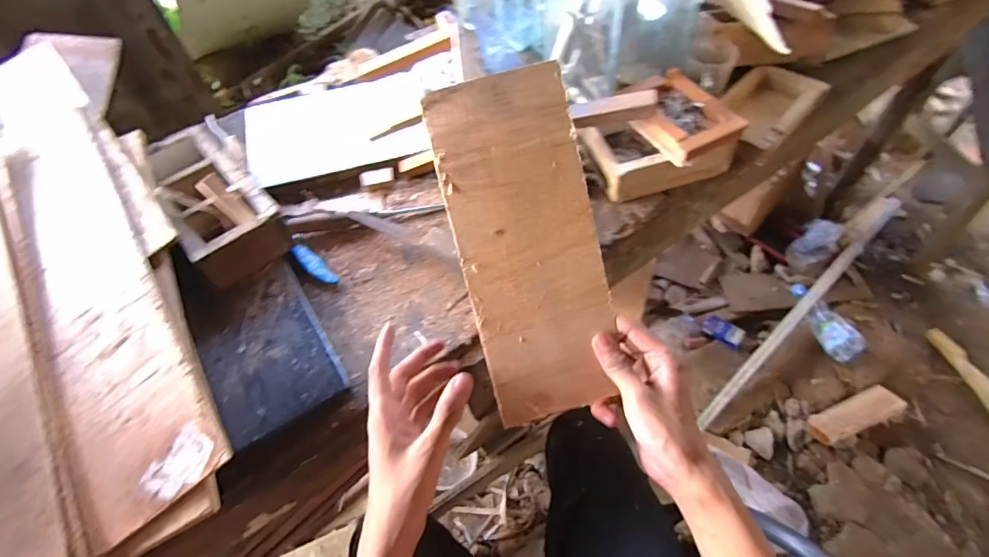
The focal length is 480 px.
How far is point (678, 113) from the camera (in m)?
0.633
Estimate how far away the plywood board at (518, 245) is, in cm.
40.2
